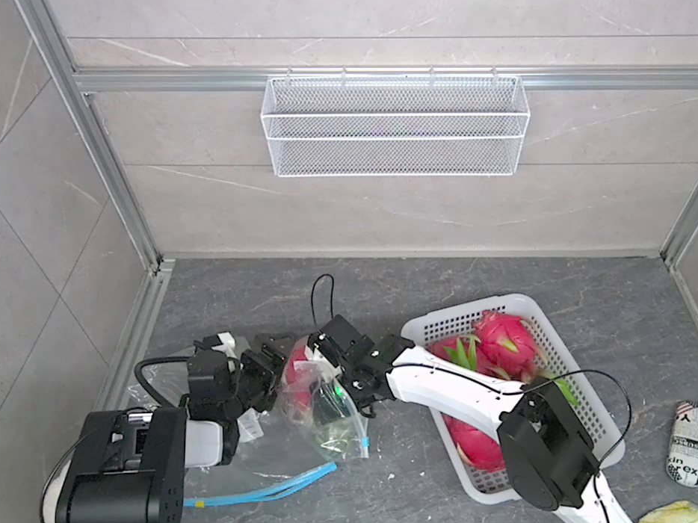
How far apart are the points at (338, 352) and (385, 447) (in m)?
0.241
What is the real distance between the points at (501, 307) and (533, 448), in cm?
46.7
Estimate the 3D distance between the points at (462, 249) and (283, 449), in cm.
60.3
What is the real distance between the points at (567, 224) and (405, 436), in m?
0.602
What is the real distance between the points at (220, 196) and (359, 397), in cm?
56.6
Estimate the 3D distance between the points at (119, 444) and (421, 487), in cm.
50.1
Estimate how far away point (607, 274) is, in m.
1.203
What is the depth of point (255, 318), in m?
1.121
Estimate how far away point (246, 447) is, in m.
0.931
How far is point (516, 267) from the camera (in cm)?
121.2
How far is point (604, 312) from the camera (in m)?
1.133
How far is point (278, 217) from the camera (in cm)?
119.6
